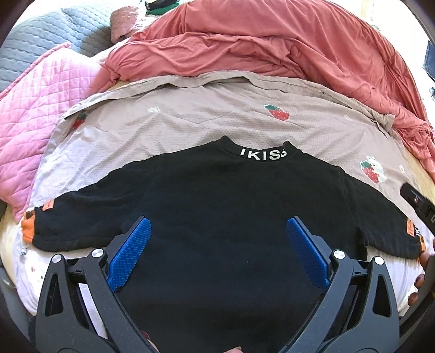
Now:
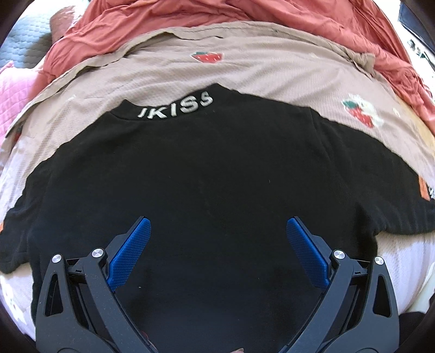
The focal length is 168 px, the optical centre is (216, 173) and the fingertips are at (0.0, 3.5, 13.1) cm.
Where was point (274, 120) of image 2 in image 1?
[320, 174]
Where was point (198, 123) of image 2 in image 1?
[279, 168]
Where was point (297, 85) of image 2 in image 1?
[333, 148]
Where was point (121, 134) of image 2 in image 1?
[228, 163]
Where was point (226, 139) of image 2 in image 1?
[295, 182]
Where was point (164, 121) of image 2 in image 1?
[259, 162]
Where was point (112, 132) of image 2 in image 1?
[221, 160]
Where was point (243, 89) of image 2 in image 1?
[302, 147]
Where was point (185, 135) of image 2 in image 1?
[273, 175]
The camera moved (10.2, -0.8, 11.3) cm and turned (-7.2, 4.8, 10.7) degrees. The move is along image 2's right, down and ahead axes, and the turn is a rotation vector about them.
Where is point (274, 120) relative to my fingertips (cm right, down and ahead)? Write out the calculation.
Match in image 1: (320, 174)
Lens distortion: too large to triangulate
Depth ≈ 17.5 cm
Right of the camera ≈ 6.5 cm
Down from the camera ≈ -6.1 cm
Offset = (right, down, depth) - fingertips = (6.5, -6.1, 17.5) - (0.0, 3.5, 13.1) = (6.5, -9.6, 4.4) cm
If I closed now, would that point be between the fingertips? no
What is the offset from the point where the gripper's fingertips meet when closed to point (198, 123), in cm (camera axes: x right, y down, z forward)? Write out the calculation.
Match in image 1: (279, 168)
Lens distortion: too large to triangulate
Depth ≈ 17.4 cm
Right of the camera ≈ -2.0 cm
Down from the camera ≈ -5.4 cm
Offset = (right, down, depth) - fingertips = (-2.0, -5.4, 17.4) - (0.0, 3.5, 13.1) = (-2.0, -8.9, 4.3) cm
If I closed now, would that point be between the fingertips? no
